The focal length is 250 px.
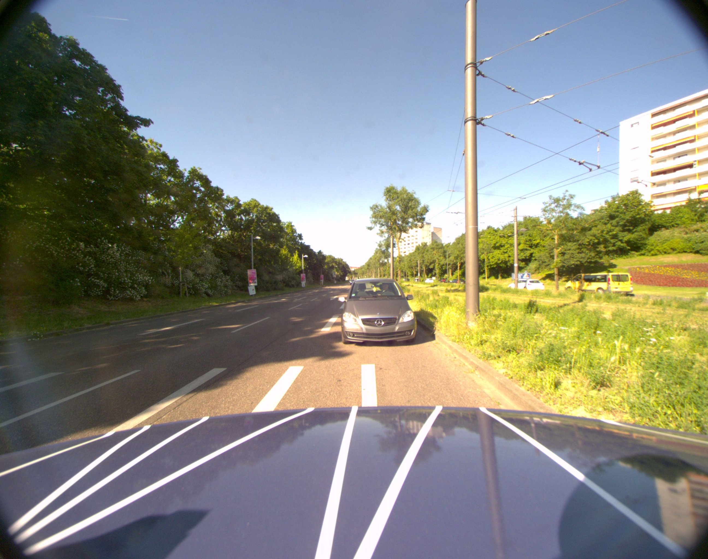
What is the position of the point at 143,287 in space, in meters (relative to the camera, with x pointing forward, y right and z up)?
(16.48, -14.02, -0.31)

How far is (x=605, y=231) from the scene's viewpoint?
30.7 m

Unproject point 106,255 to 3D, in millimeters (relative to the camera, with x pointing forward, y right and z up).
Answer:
(15943, -15970, 1719)

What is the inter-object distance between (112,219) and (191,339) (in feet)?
28.6

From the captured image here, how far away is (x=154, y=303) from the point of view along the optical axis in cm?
1608

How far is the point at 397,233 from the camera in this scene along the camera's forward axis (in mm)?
19387

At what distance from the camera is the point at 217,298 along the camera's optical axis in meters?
21.7

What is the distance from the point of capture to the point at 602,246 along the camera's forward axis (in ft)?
125

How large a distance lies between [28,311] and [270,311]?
31.5 ft

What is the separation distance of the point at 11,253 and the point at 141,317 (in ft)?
19.1

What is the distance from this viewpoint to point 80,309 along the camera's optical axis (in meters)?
12.2

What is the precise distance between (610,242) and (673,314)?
30.8m

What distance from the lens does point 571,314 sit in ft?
27.1

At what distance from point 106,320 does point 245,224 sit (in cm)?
1704

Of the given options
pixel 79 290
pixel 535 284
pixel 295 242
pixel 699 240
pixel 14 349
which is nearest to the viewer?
pixel 14 349

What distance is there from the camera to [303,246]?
57809 millimetres

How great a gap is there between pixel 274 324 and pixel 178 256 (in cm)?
1342

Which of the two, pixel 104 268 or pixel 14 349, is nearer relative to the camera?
pixel 14 349

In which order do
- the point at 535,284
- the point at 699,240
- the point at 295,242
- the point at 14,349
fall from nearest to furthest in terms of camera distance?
the point at 14,349 → the point at 535,284 → the point at 699,240 → the point at 295,242

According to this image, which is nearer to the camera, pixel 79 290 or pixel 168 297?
pixel 79 290

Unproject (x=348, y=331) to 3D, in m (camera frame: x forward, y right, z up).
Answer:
(5.62, -0.14, -1.11)

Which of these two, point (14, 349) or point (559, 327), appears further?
point (14, 349)

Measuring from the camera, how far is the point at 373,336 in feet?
17.9
